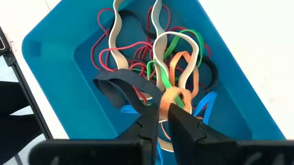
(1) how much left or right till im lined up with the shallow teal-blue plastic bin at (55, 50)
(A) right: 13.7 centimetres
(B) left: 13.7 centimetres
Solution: (B) left: 13.7 centimetres
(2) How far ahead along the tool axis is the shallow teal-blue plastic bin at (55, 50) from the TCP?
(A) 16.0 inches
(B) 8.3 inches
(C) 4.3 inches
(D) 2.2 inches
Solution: (C) 4.3 inches
